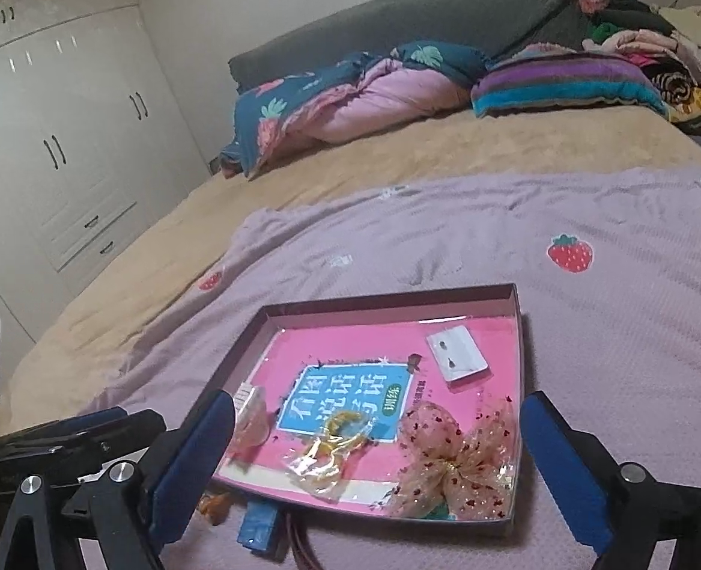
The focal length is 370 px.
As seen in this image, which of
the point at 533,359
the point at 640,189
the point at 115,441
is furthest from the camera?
the point at 640,189

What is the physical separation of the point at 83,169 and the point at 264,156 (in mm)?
1528

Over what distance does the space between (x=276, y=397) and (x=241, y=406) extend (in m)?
0.058

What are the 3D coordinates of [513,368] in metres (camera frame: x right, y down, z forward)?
(0.142, 0.073, 0.295)

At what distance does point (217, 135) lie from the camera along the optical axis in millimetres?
2616

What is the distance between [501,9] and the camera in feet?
4.464

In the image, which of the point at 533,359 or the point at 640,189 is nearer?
the point at 533,359

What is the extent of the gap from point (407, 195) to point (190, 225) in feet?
2.712

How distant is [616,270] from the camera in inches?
12.91

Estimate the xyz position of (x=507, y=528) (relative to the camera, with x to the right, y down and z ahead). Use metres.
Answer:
(0.094, 0.150, 0.175)

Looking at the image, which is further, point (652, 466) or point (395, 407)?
point (395, 407)

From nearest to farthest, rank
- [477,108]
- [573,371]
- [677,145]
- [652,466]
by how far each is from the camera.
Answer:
1. [652,466]
2. [573,371]
3. [677,145]
4. [477,108]

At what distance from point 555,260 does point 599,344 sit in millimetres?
140

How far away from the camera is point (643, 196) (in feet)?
1.346

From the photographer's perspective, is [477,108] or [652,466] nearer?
[652,466]

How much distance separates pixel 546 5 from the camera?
1246 mm

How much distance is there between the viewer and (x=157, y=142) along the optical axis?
7.847ft

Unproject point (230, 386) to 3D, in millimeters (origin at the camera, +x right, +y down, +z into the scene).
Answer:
(-138, 113, 393)

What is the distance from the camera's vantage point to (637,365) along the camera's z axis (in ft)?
0.771

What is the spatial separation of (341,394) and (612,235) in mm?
377

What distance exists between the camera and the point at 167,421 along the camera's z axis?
1.296 feet

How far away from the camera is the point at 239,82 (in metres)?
2.085

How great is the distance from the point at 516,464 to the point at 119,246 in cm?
257.2
